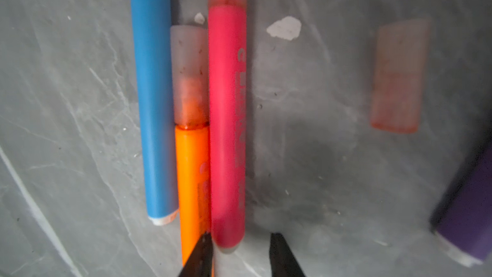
Say the move that gets the fingers lined up with the purple pen at column 484, row 185.
0.094 meters to the right; 0.031 meters up
How far forward along the approach axis does the blue pen at column 152, row 102 sit relative to the gripper's fingertips?
0.020 meters
In end-effector terms, how much left/right and up/down until the tool tip points at the loose cap?
0.057 meters to the right; 0.067 meters up
If I'm the end effector, what's the offset to the pink pen at column 227, row 118 from my fingertips?
0.003 meters to the left; 0.050 meters up; 0.015 meters forward
How far are the pincers' tips from the orange pen at column 192, row 175?
0.034 meters
Can you confirm the blue pen at column 152, row 102 lies to the right of the end effector?
Nope
If the hand keeps moving straight where it points, how far until the fingertips are level with the loose cap?
0.012 meters
